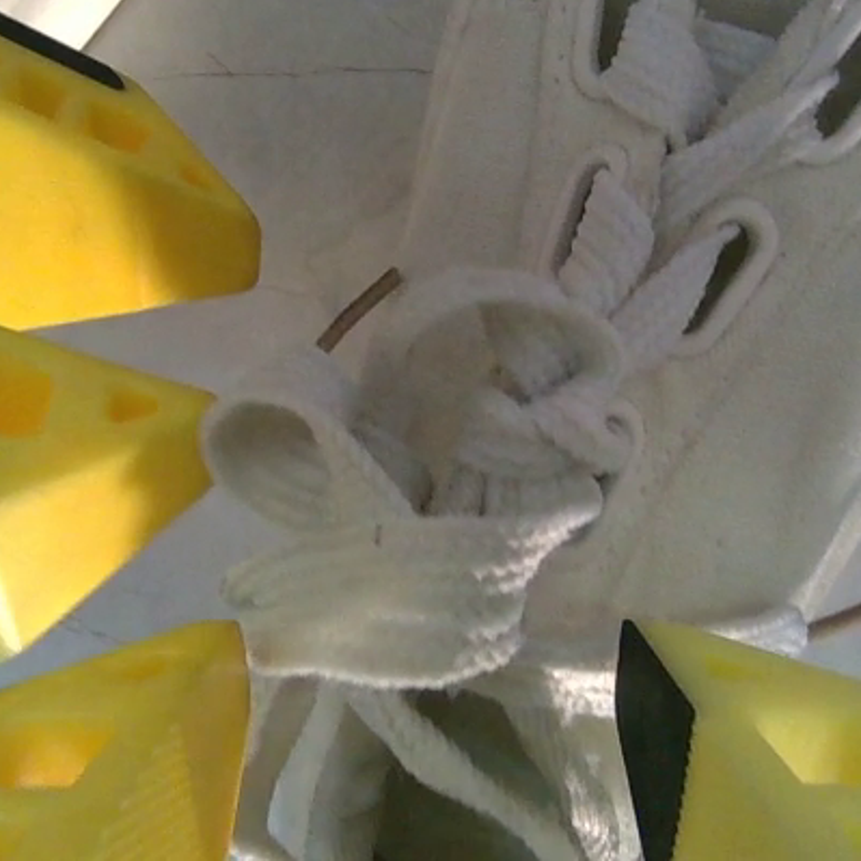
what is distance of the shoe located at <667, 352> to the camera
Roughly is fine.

114mm.

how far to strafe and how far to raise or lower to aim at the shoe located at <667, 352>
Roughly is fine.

32mm to the right / 21mm up.

